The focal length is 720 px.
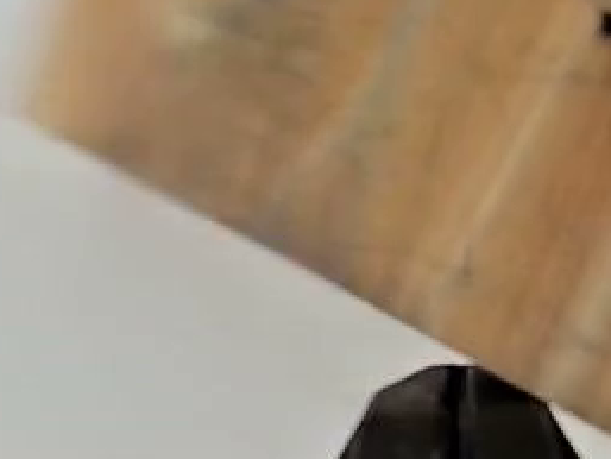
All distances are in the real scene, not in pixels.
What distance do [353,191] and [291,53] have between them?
23 millimetres

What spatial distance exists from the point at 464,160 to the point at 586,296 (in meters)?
0.023

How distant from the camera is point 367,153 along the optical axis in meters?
0.096

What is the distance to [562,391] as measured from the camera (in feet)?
0.249

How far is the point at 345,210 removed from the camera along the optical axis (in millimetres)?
96

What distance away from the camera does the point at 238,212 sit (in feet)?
0.344

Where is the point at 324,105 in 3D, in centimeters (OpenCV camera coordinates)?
(0.3, -1.6, 10.2)

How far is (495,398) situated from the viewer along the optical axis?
73 mm

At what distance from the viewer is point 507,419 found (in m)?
0.069

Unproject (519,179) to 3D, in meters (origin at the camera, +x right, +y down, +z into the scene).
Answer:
(0.025, -0.006, 0.084)

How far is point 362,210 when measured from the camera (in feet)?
0.311

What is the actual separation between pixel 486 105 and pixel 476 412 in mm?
38

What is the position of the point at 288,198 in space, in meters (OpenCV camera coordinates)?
(-0.002, -0.004, 0.101)

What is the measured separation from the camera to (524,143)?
0.278 ft

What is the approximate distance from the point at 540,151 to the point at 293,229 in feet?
0.113

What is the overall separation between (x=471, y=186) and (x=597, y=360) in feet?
0.085

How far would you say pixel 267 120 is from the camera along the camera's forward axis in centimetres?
10.6
